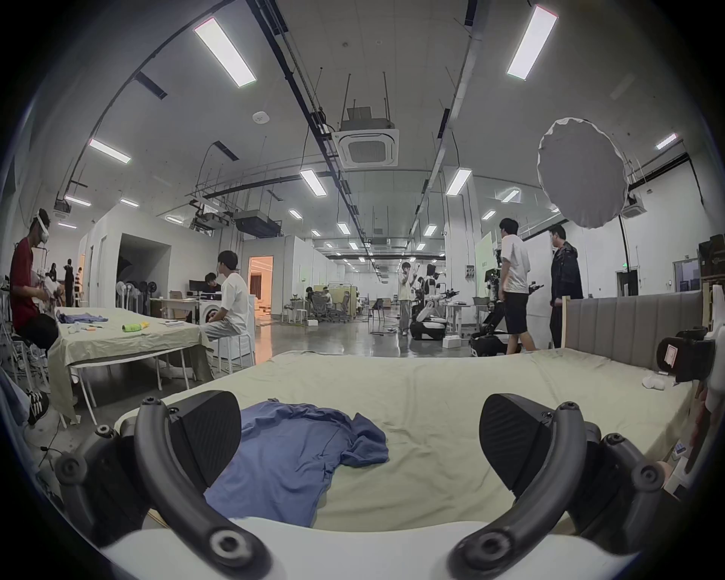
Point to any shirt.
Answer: (291, 450)
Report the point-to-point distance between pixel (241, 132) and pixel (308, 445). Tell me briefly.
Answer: The segment joining pixel (241, 132) and pixel (308, 445) has a length of 7.00 m.
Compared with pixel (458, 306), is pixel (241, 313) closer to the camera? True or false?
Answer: true
